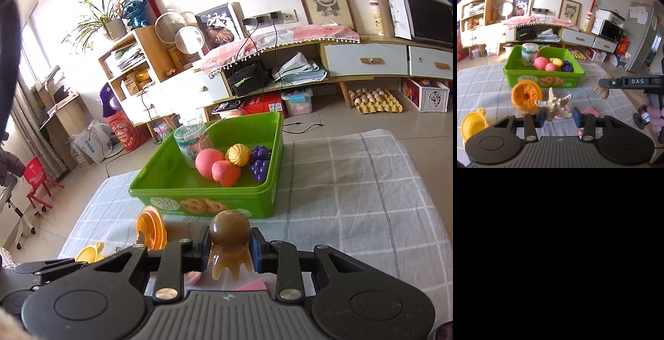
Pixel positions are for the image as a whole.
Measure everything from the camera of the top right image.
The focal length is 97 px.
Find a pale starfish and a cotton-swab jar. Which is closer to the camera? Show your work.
Pale starfish: pixel (556, 106), depth ≈ 15.8 cm
Cotton-swab jar: pixel (529, 53), depth ≈ 33.1 cm
Depths: 15.8 < 33.1
Closer to the camera: pale starfish
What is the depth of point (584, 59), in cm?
133.7
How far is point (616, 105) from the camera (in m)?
0.33
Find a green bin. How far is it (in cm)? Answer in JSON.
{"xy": [546, 78], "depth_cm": 28.2}
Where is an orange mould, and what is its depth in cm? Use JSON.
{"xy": [526, 96], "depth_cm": 25.1}
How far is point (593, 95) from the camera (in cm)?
33.8
